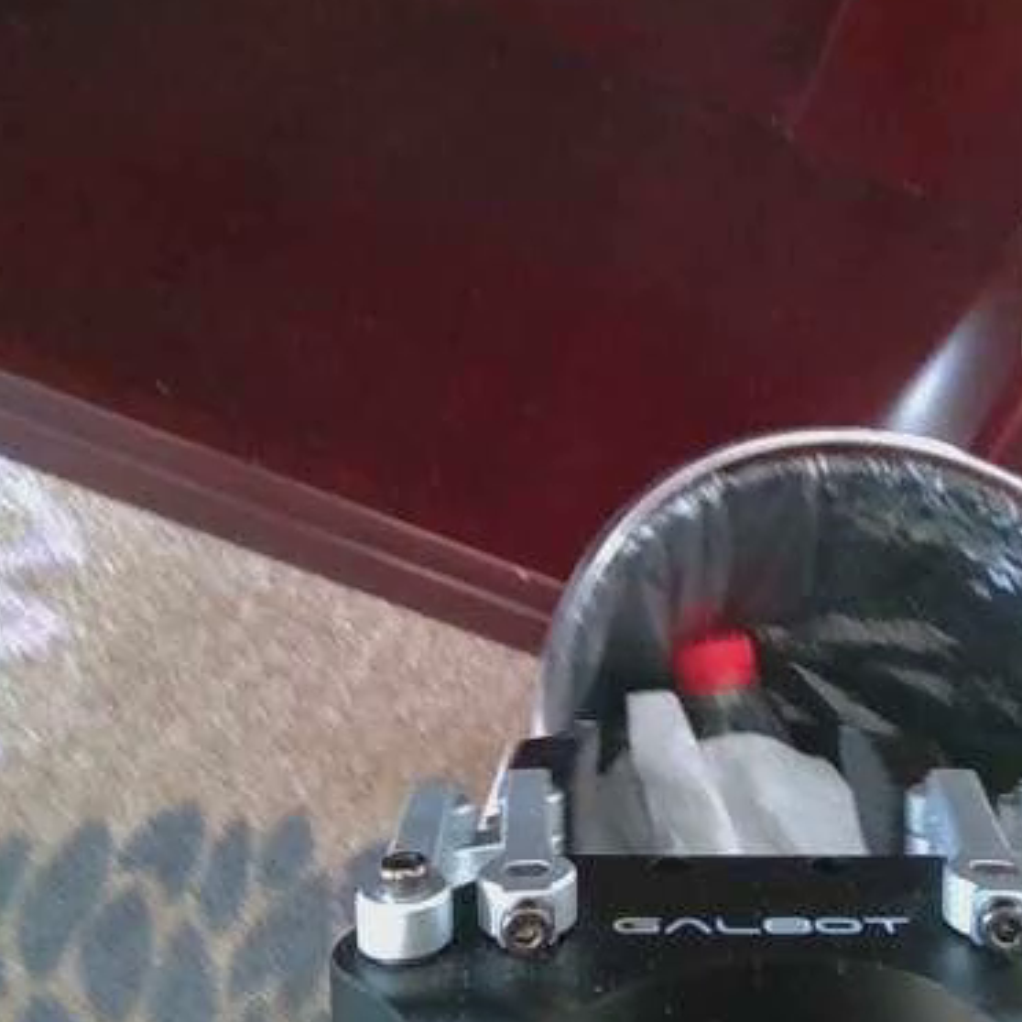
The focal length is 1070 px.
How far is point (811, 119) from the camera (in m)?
0.758
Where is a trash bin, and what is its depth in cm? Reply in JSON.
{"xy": [932, 605], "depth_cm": 41.3}
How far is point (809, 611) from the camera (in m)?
0.435
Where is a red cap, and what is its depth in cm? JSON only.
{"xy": [718, 660], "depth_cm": 43.0}
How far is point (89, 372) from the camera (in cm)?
52.2
